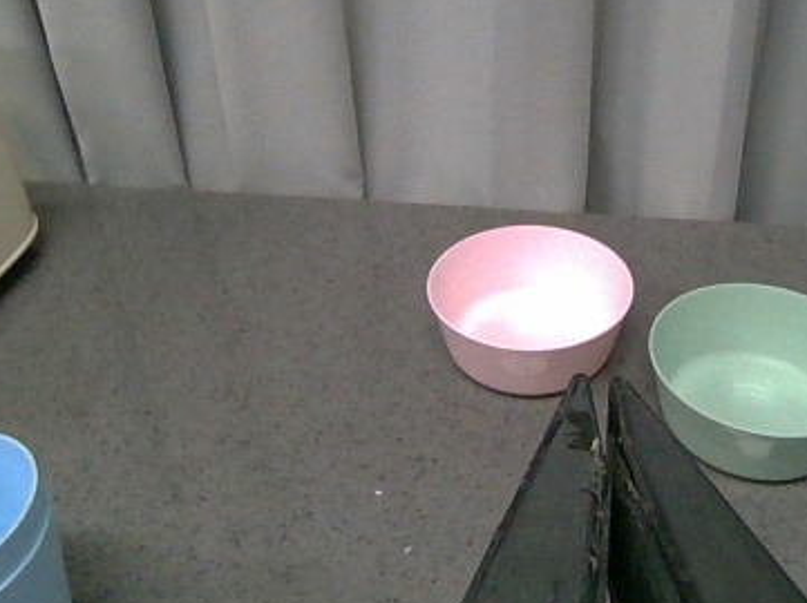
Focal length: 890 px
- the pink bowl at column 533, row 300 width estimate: 11 cm
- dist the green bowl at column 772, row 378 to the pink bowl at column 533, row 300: 15 cm
